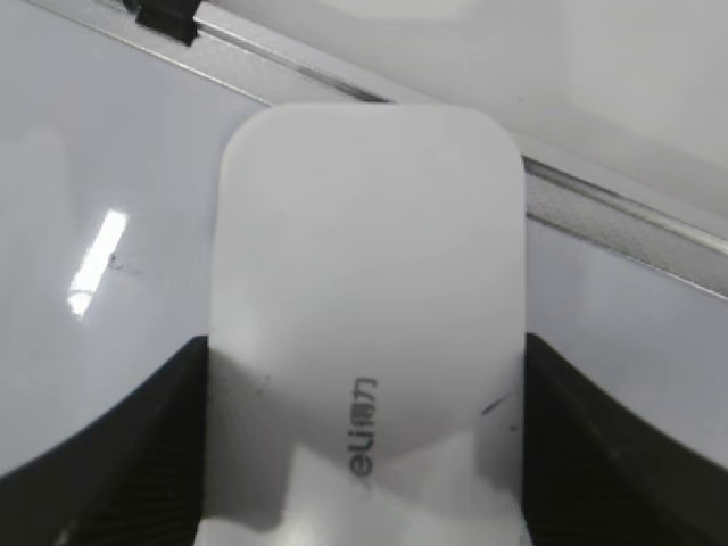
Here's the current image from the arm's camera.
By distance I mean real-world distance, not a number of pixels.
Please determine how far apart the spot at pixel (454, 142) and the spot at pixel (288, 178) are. 34 millimeters
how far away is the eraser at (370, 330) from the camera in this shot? 106 millimeters
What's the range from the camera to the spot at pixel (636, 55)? 142 millimeters
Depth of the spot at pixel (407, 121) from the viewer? 111 millimeters
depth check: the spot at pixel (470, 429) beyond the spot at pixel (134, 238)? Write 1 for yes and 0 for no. 0
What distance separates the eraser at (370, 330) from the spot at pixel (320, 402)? 16 millimeters
